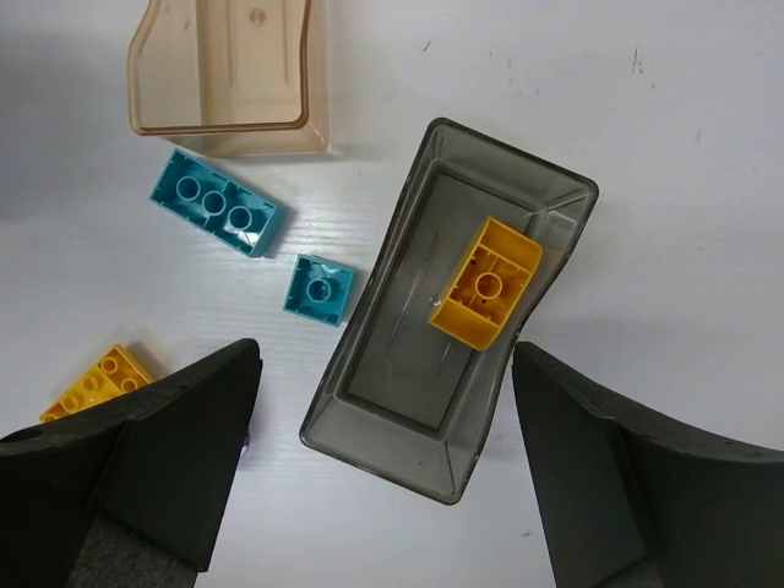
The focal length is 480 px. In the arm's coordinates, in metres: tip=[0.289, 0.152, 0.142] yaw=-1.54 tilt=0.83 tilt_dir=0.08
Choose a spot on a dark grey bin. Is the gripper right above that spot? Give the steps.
Dark grey bin: at (404, 354)
Spot straight below the gripper: (407, 314)
Gap right in the image ≈ -0.002 m
Gap up in the image ≈ -0.024 m
Image right, in the arm's axes = (cos(yaw), sin(yaw)) = (cos(-1.54), sin(-1.54)) = (0.031, -1.000)
Image up, in the arm's axes = (-sin(yaw), cos(yaw)) = (1.000, 0.031)
Move = gap right × image right + gap up × image up = -0.002 × (0.031, -1.000) + (-0.024) × (1.000, 0.031) = (-0.024, 0.001) m
Goal = tip + move = (0.289, 0.152) + (-0.024, 0.001) = (0.265, 0.153) m
Distance to move = √((-0.024)² + 0.001²) = 0.024 m
Lined up (within 0.02 m)? 0.024 ≥ 0.02, so no
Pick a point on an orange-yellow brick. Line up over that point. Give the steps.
Orange-yellow brick: at (98, 382)
Spot straight below the gripper: (407, 314)
Gap right in the image ≈ -0.170 m
Gap up in the image ≈ -0.038 m
Image right, in the arm's axes = (cos(yaw), sin(yaw)) = (cos(-1.54), sin(-1.54)) = (0.031, -1.000)
Image up, in the arm's axes = (-sin(yaw), cos(yaw)) = (1.000, 0.031)
Move = gap right × image right + gap up × image up = -0.170 × (0.031, -1.000) + (-0.038) × (1.000, 0.031) = (-0.043, 0.169) m
Goal = tip + move = (0.289, 0.152) + (-0.043, 0.169) = (0.246, 0.321) m
Distance to move = √((-0.043)² + 0.169²) = 0.174 m
Already lined up (within 0.02 m)? 0.174 ≥ 0.02, so no
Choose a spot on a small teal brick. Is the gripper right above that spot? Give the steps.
Small teal brick: at (319, 290)
Spot straight below the gripper: (407, 314)
Gap right in the image ≈ -0.048 m
Gap up in the image ≈ 0.013 m
Image right, in the arm's axes = (cos(yaw), sin(yaw)) = (cos(-1.54), sin(-1.54)) = (0.031, -1.000)
Image up, in the arm's axes = (-sin(yaw), cos(yaw)) = (1.000, 0.031)
Move = gap right × image right + gap up × image up = -0.048 × (0.031, -1.000) + 0.013 × (1.000, 0.031) = (0.012, 0.048) m
Goal = tip + move = (0.289, 0.152) + (0.012, 0.048) = (0.301, 0.200) m
Distance to move = √(0.012² + 0.048²) = 0.049 m
Lined up (within 0.02 m)? 0.049 ≥ 0.02, so no
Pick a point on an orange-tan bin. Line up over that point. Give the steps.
Orange-tan bin: at (227, 67)
Spot straight below the gripper: (407, 314)
Gap right in the image ≈ -0.102 m
Gap up in the image ≈ 0.139 m
Image right, in the arm's axes = (cos(yaw), sin(yaw)) = (cos(-1.54), sin(-1.54)) = (0.031, -1.000)
Image up, in the arm's axes = (-sin(yaw), cos(yaw)) = (1.000, 0.031)
Move = gap right × image right + gap up × image up = -0.102 × (0.031, -1.000) + 0.139 × (1.000, 0.031) = (0.136, 0.106) m
Goal = tip + move = (0.289, 0.152) + (0.136, 0.106) = (0.425, 0.258) m
Distance to move = √(0.136² + 0.106²) = 0.172 m
Already lined up (within 0.02 m)? 0.172 ≥ 0.02, so no
